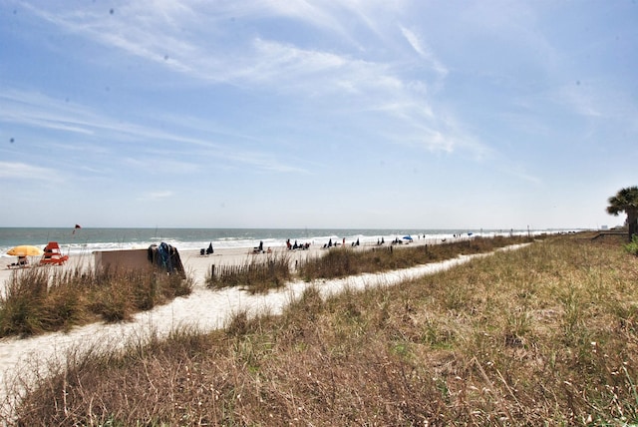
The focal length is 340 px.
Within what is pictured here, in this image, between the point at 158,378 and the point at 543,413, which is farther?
the point at 158,378

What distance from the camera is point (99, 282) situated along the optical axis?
869cm

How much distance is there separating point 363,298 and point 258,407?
469 centimetres

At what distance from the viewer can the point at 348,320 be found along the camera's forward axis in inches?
222

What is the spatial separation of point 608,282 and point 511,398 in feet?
21.4

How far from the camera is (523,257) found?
14406 millimetres

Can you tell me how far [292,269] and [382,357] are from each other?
10726mm

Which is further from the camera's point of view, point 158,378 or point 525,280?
point 525,280

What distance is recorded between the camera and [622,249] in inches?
596

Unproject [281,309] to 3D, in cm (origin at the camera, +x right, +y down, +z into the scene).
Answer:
(-78, 202, 708)

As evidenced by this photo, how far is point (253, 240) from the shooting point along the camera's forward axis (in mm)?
56469

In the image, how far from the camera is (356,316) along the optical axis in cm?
589

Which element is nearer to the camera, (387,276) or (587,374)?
(587,374)

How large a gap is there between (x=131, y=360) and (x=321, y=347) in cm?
214

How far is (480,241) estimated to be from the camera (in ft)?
94.3

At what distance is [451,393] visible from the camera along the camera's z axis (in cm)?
257

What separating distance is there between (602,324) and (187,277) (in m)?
10.2

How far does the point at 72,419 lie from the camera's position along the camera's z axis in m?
2.44

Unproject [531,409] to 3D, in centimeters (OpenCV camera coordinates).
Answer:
(139, 128, 220)

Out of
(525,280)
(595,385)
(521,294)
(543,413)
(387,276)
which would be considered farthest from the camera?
(387,276)

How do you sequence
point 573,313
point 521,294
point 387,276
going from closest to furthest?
point 573,313
point 521,294
point 387,276

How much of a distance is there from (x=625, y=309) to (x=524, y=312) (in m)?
1.28

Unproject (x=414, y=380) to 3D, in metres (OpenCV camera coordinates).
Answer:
(0.80, 1.40, 2.82)
